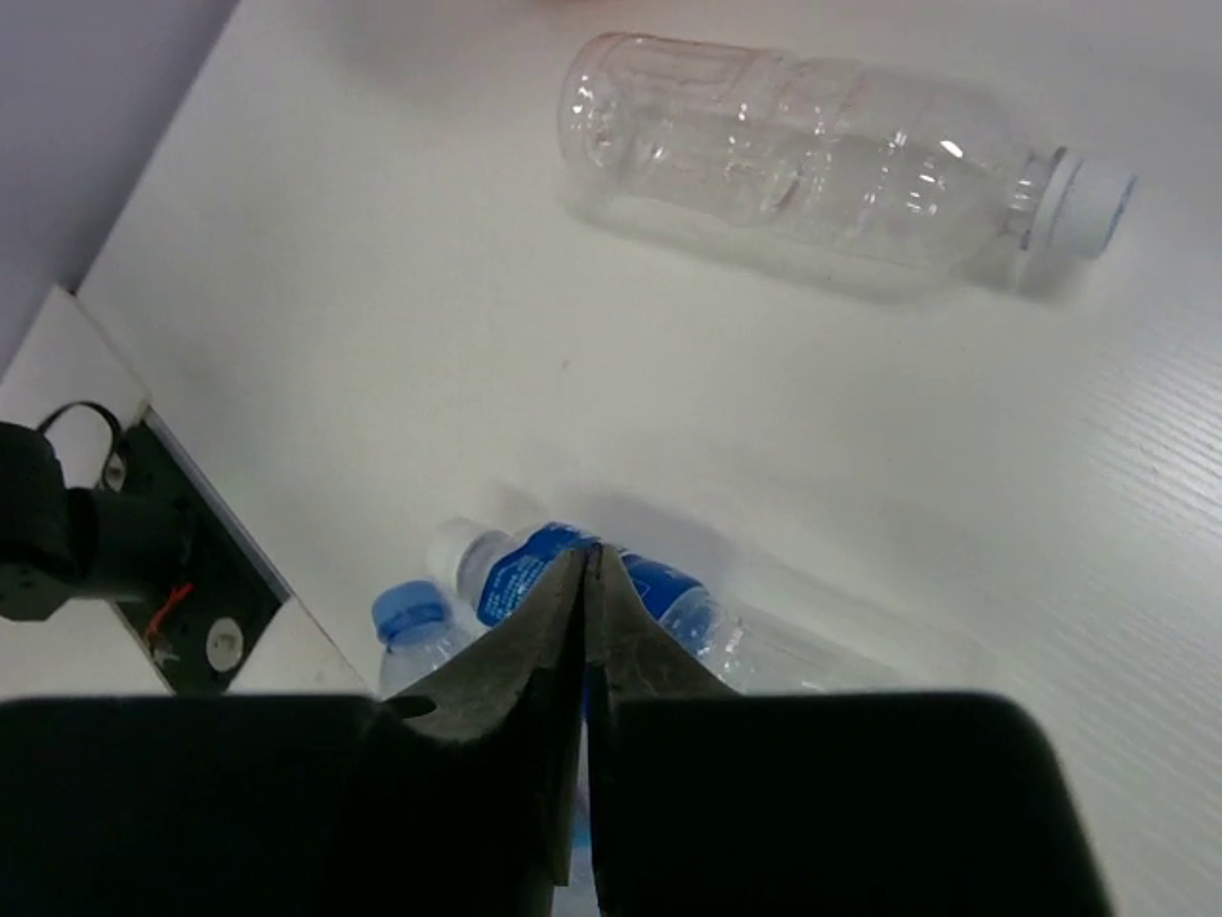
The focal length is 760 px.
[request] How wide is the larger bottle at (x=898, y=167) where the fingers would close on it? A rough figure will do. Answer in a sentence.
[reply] I'd put it at 0.08 m.
